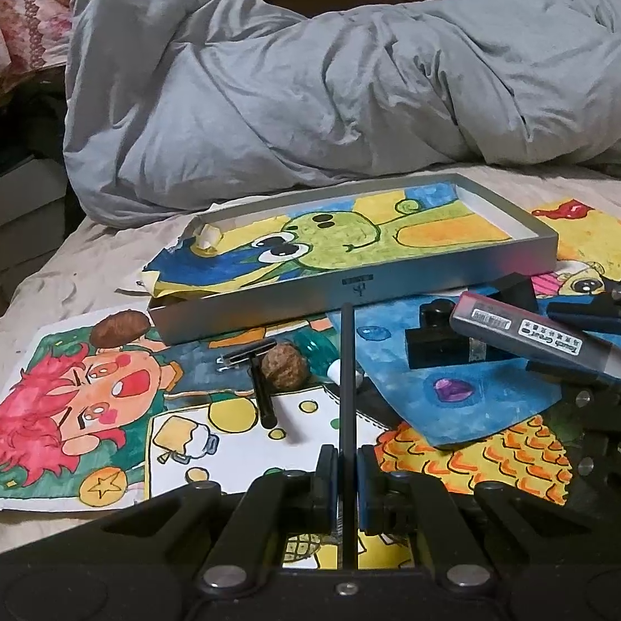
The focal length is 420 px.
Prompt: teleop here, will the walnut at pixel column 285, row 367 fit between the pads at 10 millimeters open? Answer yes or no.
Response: No

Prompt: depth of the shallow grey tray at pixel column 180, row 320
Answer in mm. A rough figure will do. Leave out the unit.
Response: 309

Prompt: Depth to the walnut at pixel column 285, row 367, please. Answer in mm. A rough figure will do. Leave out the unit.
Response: 252

